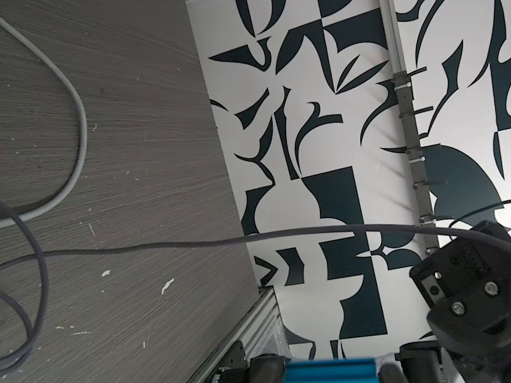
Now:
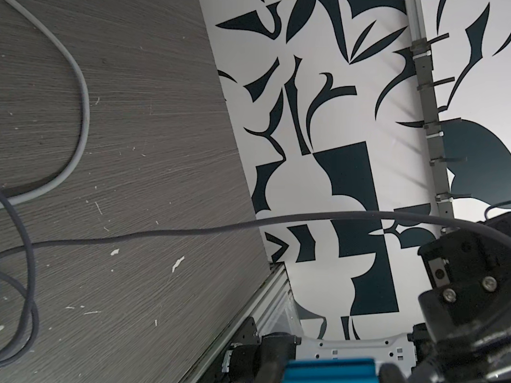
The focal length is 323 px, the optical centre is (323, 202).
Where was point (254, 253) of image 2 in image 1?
[242, 278]
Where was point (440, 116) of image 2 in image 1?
[421, 142]
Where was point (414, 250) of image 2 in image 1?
[403, 271]
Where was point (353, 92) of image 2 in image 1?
[339, 120]
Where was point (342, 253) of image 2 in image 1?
[330, 276]
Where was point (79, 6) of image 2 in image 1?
[81, 41]
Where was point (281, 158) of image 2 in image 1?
[270, 183]
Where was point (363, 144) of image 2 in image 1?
[350, 168]
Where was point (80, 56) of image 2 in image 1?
[80, 85]
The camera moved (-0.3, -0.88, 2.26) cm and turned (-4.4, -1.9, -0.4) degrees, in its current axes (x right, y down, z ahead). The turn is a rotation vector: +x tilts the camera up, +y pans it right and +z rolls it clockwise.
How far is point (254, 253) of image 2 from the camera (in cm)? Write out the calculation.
In image 1: (242, 278)
Lens distortion: small
Corrected for the turn = (242, 278) rotated by (4.4, 1.9, 0.4) degrees = (254, 251)
Parallax in y = 251 - 253 = -2 px, too small to triangulate
Depth by eye ~ 77.1 cm
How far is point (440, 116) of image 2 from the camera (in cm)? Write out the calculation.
In image 1: (421, 142)
Lens distortion: small, but non-square pixels can throw off triangulation
Depth by eye ~ 71.1 cm
